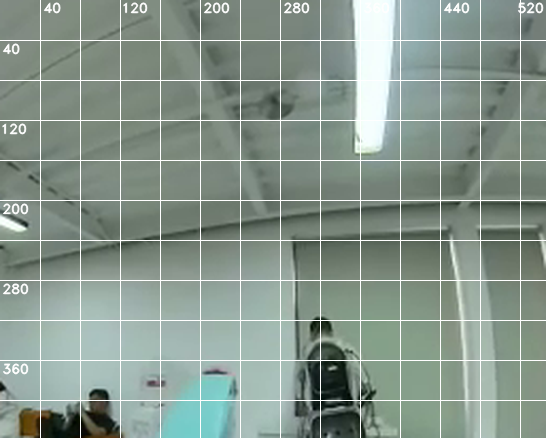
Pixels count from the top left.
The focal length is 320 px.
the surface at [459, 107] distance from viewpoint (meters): 2.29
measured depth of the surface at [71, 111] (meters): 2.06
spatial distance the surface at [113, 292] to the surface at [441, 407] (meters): 3.59
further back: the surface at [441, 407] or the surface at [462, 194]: surface at [462, 194]
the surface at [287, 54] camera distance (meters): 1.95
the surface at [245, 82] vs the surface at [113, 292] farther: surface at [113, 292]
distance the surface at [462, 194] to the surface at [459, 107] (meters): 0.95
